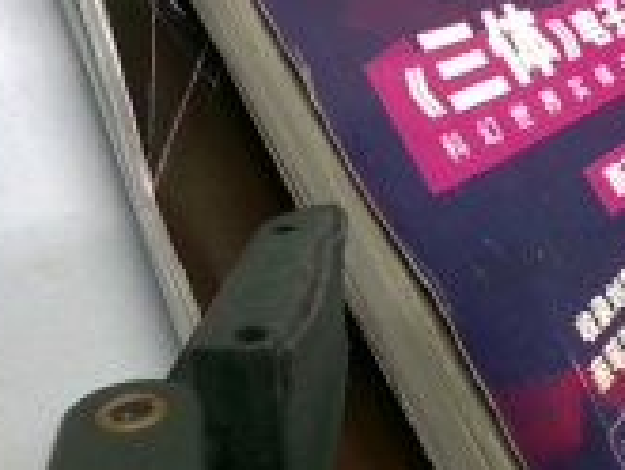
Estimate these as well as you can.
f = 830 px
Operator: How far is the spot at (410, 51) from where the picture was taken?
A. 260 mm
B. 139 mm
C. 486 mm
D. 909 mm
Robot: B.
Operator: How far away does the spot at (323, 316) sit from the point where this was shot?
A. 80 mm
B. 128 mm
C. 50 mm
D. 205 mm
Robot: A.
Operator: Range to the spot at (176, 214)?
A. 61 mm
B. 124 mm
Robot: B.
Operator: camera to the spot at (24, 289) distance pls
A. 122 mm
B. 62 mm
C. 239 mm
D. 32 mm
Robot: A.
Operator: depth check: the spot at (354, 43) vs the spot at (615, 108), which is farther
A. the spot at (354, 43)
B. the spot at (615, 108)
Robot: B.
